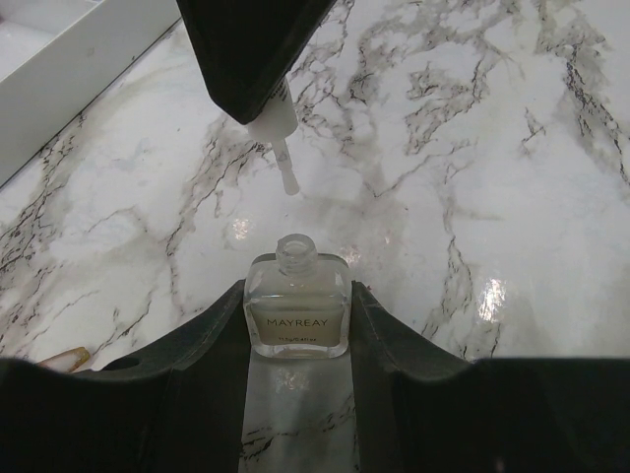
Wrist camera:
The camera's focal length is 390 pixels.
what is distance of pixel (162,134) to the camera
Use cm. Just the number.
21.0

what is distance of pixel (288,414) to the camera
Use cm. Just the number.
13.7

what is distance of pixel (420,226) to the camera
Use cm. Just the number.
17.4

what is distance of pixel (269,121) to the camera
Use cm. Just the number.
11.4

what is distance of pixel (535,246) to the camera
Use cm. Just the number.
16.7

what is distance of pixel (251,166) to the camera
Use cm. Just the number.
19.6

